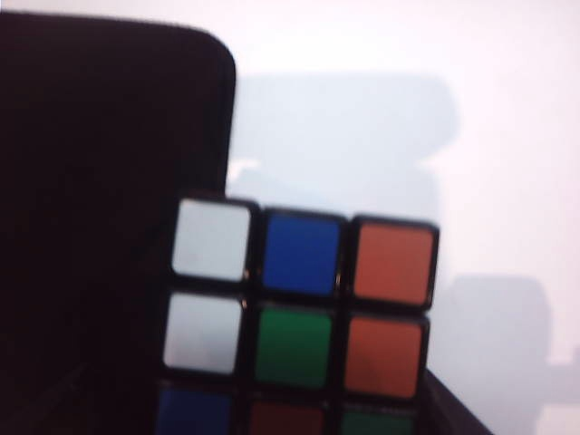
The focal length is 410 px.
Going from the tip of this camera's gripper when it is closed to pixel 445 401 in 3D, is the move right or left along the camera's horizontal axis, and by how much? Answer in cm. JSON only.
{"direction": "right", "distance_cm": 3.8}

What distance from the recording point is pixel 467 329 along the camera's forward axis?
0.140 metres

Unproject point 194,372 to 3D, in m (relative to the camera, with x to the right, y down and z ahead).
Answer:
(-0.021, 0.032, 0.084)

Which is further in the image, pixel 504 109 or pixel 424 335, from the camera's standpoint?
pixel 504 109

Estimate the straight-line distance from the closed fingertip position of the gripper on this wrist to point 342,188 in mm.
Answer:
69

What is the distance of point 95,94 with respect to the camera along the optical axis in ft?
0.454

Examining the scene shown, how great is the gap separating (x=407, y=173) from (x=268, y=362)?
0.084m

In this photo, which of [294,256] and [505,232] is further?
[505,232]

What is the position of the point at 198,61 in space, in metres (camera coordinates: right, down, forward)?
(-0.032, -0.052, 0.138)

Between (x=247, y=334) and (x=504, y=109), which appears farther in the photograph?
(x=504, y=109)

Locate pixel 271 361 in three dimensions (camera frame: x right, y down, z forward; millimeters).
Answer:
(-5, 30, 84)

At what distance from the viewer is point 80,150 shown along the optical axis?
0.455 ft

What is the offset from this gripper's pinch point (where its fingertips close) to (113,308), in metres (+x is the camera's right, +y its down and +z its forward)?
(-0.052, -0.006, 0.043)

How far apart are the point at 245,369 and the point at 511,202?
0.106 m

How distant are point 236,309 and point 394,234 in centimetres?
3.5

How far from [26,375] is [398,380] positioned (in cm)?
12.7

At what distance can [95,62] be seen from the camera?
13.8cm

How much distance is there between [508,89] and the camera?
13.9cm

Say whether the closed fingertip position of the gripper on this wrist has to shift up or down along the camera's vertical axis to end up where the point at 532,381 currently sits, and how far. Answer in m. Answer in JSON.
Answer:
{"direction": "down", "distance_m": 0.019}

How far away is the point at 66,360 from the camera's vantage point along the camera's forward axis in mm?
139

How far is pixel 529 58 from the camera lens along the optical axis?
0.139m

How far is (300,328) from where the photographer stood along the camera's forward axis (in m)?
0.084

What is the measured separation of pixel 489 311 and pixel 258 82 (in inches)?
4.33

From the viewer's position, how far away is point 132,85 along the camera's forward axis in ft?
0.453

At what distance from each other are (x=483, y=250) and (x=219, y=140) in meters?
0.096
